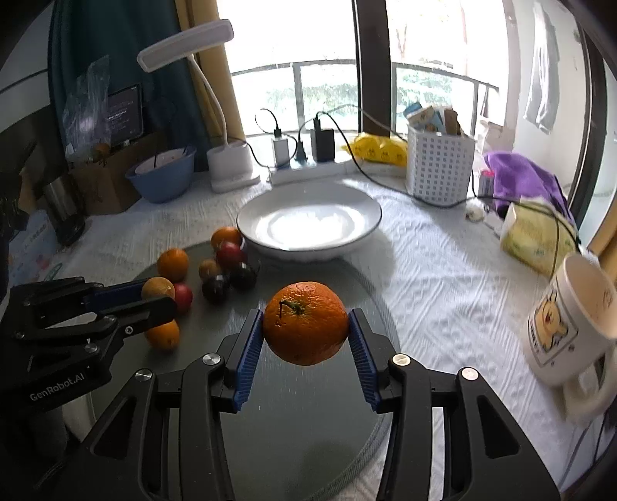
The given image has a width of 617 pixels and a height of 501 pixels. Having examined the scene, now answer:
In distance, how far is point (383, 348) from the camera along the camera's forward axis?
0.09 m

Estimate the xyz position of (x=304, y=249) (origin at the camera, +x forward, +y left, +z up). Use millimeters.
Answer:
(215, 0, 3)

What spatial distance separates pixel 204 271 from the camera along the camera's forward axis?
226mm

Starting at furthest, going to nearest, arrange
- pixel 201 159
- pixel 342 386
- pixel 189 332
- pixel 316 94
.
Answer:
pixel 316 94 > pixel 201 159 > pixel 189 332 > pixel 342 386

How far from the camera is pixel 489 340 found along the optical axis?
150mm

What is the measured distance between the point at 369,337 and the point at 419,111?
0.33 m

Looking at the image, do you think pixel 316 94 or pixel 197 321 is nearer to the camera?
pixel 197 321

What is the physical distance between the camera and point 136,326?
10.3cm

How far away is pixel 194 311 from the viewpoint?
0.21m

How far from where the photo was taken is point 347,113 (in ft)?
5.61

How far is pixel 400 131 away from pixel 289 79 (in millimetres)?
1004

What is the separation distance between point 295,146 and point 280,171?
64 millimetres

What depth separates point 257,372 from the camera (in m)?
0.16

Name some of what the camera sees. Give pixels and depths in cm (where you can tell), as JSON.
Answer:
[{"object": "brown fruit", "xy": [157, 288], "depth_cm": 13.4}, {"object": "bear mug", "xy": [571, 320]}]

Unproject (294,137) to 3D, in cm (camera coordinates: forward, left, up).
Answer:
(42.4, 2.0, 22.3)

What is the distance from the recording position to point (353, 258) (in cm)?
25.3

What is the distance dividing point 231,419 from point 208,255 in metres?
0.20

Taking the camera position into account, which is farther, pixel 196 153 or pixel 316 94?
pixel 316 94
